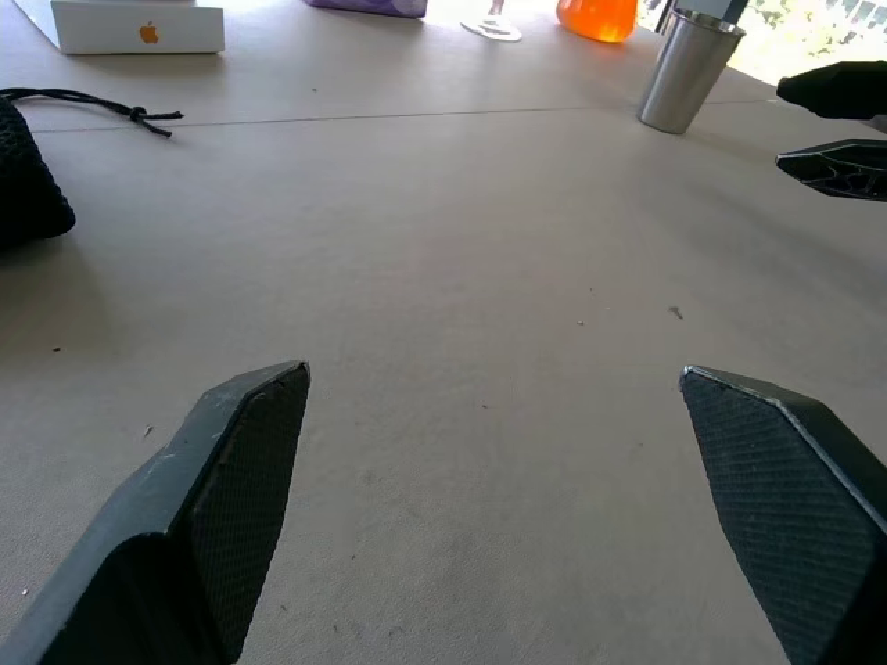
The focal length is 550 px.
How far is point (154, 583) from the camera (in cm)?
5.8
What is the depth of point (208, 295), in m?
0.21
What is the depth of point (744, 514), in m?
0.08
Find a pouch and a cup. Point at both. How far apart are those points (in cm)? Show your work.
Pouch: pixel (21, 175), depth ≈ 19.0 cm
Cup: pixel (686, 69), depth ≈ 44.6 cm
Offset across the image ≈ 38.3 cm
Depth offset = 44.6 − 19.0 = 25.6 cm
Total distance = √(offset across the image² + depth offset²) = √(38.3² + 25.6²) = 46.1 cm
